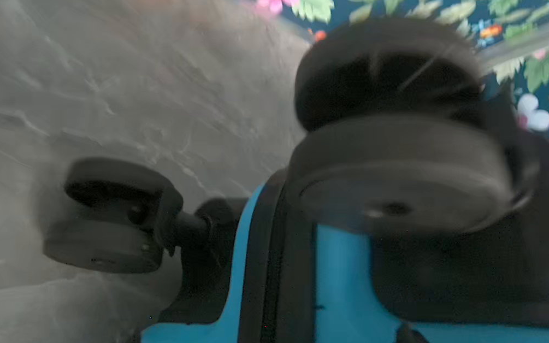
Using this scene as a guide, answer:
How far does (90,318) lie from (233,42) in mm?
254

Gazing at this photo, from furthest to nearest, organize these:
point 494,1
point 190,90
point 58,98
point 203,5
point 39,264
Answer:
1. point 494,1
2. point 203,5
3. point 190,90
4. point 58,98
5. point 39,264

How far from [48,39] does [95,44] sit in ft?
0.096

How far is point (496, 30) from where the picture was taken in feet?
2.043

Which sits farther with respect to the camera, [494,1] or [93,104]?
[494,1]

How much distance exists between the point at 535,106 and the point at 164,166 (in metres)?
0.707

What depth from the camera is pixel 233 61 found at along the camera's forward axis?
35.3cm

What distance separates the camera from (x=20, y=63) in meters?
0.206

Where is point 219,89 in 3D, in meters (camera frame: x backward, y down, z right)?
(-0.329, -0.071, -0.051)

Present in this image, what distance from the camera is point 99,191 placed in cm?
19.9

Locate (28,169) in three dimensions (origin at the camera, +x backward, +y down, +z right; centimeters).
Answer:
(-19.9, -0.2, -13.4)

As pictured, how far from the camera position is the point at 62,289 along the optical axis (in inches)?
7.94

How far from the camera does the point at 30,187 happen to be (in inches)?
7.81

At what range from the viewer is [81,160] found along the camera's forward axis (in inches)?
8.07

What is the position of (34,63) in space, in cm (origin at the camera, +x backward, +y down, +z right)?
(-21.2, -6.0, -14.1)

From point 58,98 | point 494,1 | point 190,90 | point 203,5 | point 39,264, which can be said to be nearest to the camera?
point 39,264

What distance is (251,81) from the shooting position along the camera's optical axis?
14.55 inches

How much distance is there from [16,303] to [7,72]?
11.5 centimetres

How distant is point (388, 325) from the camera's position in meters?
0.110

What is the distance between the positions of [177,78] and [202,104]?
2.9 cm

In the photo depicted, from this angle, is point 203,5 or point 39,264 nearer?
point 39,264

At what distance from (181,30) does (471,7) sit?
0.458m
